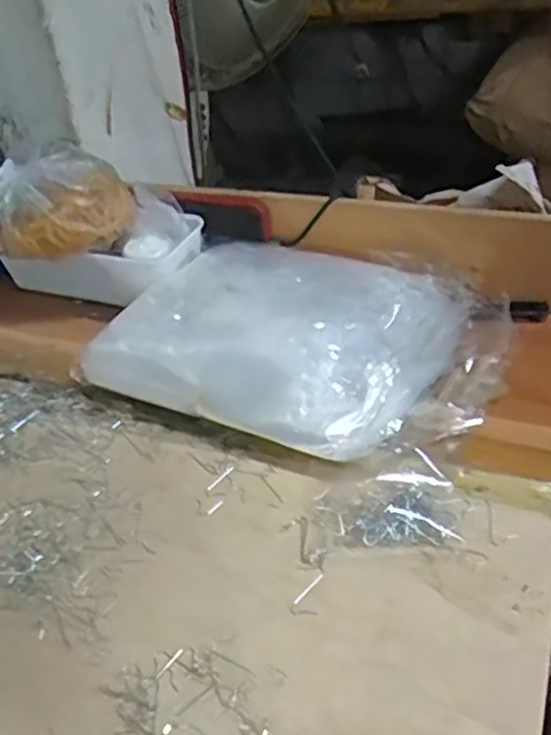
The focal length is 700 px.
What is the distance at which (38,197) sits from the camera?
1.974 ft

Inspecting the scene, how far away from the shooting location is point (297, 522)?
0.464 m

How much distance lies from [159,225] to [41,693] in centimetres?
40.5

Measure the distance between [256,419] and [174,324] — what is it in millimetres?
113

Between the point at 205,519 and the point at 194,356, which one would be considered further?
the point at 194,356

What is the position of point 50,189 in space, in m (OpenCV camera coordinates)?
(-0.189, -0.148, 0.604)

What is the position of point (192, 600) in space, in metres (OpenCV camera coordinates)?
(-0.051, 0.144, 0.426)

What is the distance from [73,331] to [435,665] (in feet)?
1.416

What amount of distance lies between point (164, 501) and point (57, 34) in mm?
428

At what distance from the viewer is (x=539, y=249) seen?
57.2cm

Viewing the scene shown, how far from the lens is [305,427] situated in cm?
49.7

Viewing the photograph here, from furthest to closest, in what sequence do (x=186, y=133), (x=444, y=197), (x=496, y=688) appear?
(x=444, y=197) → (x=186, y=133) → (x=496, y=688)

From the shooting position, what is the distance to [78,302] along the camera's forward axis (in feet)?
2.286

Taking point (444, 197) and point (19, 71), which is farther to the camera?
point (444, 197)

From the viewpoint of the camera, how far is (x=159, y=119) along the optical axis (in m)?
0.834

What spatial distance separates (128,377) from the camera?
56.8 cm

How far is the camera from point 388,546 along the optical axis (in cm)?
44.2

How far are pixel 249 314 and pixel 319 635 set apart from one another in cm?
25.2

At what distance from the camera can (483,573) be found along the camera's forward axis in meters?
0.424

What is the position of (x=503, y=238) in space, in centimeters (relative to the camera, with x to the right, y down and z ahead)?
(18.4, -10.3, 57.8)

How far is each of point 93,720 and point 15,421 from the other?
0.265 metres

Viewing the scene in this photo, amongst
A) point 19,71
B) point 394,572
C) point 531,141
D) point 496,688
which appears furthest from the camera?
point 531,141

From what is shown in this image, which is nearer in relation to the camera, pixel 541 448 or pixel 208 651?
pixel 208 651
